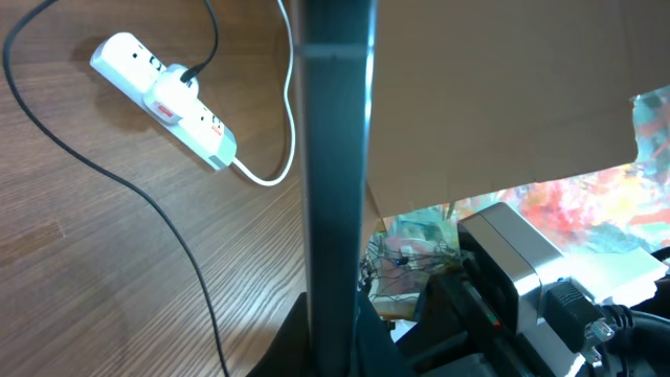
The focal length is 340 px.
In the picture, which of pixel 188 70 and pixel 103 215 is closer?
pixel 103 215

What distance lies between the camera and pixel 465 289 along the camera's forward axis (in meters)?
0.19

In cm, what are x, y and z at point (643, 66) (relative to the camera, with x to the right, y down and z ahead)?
(62.0, -24.8, 67.7)

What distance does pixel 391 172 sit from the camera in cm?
97.7

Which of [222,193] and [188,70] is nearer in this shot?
[188,70]

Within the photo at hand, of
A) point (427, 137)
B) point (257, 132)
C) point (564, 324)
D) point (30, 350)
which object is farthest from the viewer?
point (427, 137)

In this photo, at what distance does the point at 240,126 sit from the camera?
578mm

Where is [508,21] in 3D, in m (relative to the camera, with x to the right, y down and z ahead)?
(0.367, -0.357, 0.714)

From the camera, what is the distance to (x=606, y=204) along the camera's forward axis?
2185 mm

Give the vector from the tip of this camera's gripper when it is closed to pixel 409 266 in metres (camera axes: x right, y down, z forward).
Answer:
(0.539, 0.525, 2.366)

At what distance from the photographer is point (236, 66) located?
602 mm

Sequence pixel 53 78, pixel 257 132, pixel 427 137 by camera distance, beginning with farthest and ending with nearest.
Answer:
pixel 427 137 → pixel 257 132 → pixel 53 78

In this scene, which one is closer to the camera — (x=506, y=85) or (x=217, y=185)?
(x=217, y=185)

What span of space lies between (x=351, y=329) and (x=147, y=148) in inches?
16.87

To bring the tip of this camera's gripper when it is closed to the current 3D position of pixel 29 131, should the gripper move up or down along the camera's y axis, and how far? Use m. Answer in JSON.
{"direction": "up", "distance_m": 0.088}

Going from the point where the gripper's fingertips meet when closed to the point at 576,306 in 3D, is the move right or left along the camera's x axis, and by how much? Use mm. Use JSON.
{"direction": "right", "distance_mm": 89}

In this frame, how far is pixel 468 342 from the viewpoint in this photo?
174mm

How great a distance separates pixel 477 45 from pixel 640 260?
0.74 metres

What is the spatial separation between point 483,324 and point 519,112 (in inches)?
29.75

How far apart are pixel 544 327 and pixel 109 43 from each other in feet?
1.54

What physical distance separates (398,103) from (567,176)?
45.1 centimetres

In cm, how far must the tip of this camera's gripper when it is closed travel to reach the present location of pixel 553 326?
9.9

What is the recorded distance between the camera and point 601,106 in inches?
28.76

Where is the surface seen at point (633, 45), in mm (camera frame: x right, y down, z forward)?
(593, -286, 668)

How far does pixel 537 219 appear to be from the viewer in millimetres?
2346

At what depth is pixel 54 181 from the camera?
32.1 cm

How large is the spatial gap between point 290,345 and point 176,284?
0.40m
